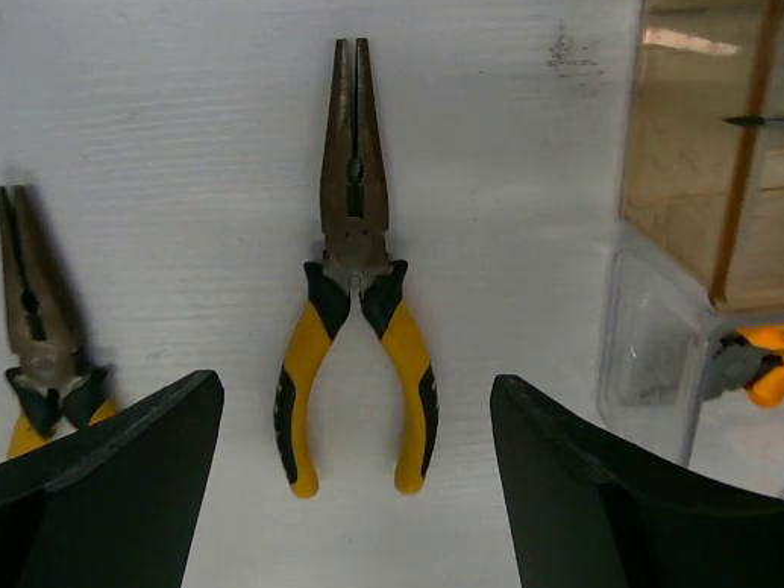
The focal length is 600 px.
Suppose a toy car drives from the amber bin @ <748, 190> straight to the photo's left side. Does it have to cross the middle of the photo?

yes

To remove the part of the amber bin @ <748, 190> from the shot by discarding one half, left or right, which half goes?

right

